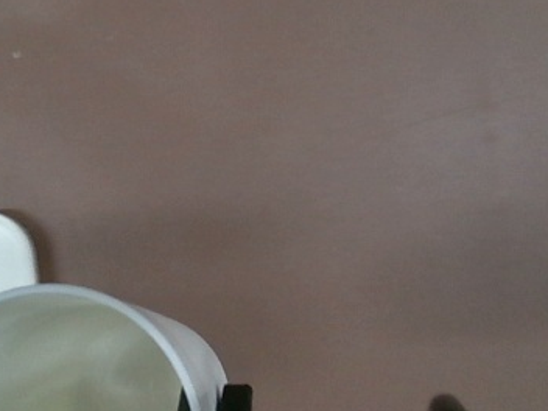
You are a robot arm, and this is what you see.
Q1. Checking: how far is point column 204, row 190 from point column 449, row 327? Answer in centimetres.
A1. Straight line: 18.2cm.

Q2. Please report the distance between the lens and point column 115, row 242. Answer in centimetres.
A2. Somewhere near 39.9cm.

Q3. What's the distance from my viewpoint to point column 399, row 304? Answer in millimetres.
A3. Roughly 394mm.

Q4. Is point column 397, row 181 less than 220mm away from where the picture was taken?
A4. nope

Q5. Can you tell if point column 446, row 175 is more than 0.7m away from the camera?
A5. nope

